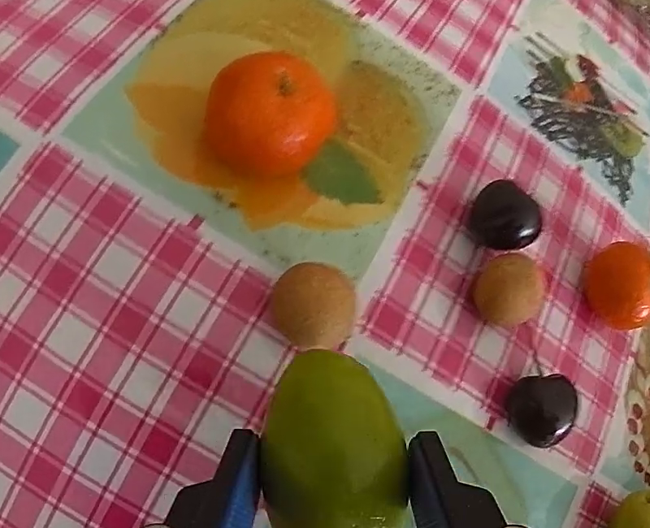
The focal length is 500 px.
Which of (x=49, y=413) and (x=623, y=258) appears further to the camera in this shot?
(x=623, y=258)

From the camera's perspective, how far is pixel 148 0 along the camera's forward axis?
0.17 meters

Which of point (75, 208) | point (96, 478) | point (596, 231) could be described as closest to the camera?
point (96, 478)

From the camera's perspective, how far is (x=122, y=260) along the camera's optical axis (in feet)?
0.47

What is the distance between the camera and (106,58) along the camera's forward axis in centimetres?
16.1

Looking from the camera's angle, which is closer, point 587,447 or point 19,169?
point 19,169

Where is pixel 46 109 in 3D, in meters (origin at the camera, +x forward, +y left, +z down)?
(0.149, 0.096, -0.056)

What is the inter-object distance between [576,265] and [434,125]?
0.09 metres

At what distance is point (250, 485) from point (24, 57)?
0.548 feet

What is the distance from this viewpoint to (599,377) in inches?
7.40

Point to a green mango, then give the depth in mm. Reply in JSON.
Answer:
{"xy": [335, 464], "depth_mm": 102}

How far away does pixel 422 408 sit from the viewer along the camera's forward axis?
16.0cm

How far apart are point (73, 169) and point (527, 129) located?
18.8 centimetres

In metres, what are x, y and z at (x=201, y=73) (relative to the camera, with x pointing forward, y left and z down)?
(0.170, 0.045, -0.070)

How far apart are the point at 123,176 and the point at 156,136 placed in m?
0.02

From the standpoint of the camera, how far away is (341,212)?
0.17m

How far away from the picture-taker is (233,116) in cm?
13.9

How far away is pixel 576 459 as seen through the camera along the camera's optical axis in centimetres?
17.4
